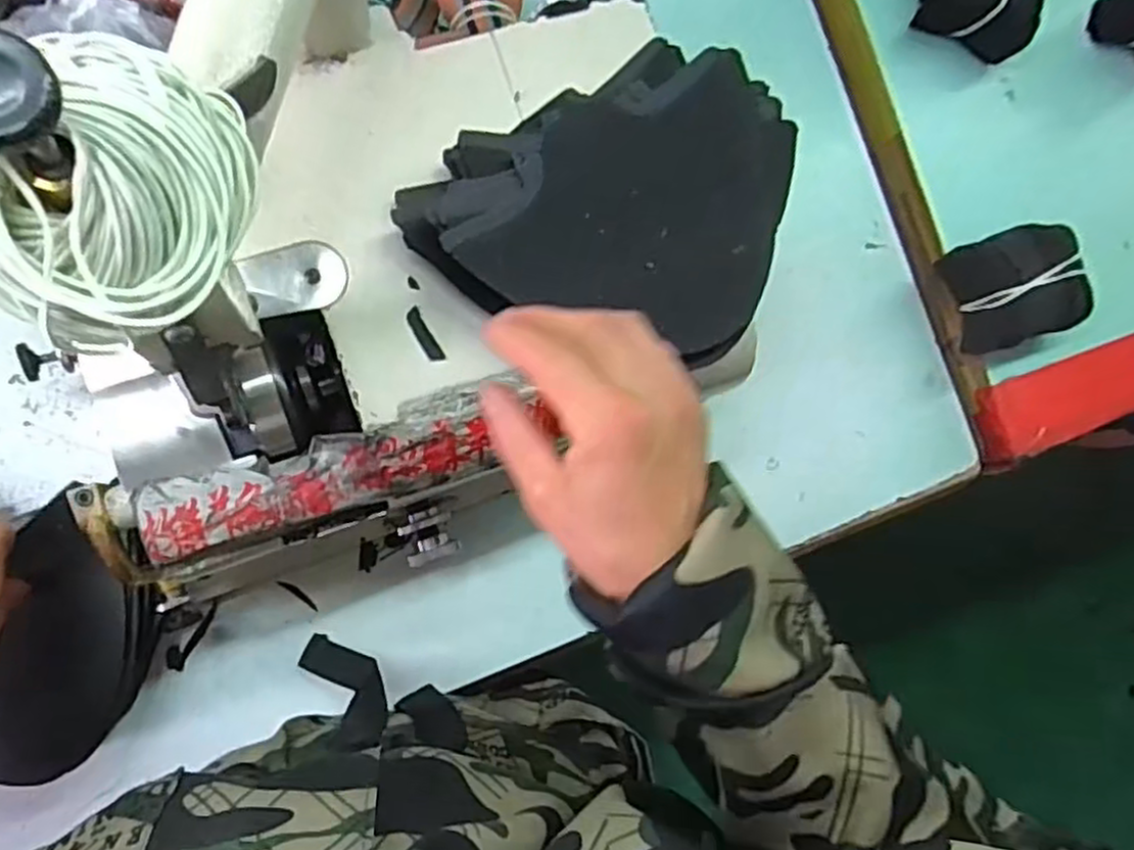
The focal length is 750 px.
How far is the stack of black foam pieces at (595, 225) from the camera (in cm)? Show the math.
Opposite edges: (396, 194), (762, 296)
Real size ~ 19.5 cm
Size in pixels = sqrt((762 - 396)**2 + (296 - 194)**2) = 380 px
Depth = focal length * real size / size in pixels = 750 * 19.5 / 380 = 38.5 cm
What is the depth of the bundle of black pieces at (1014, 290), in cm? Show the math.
Opposite edges: (947, 291), (1080, 249)
Real size ~ 10.5 cm
Size in pixels = sqrt((1080 - 947)**2 + (291 - 249)**2) = 139 px
Depth = focal length * real size / size in pixels = 750 * 10.5 / 139 = 56.7 cm
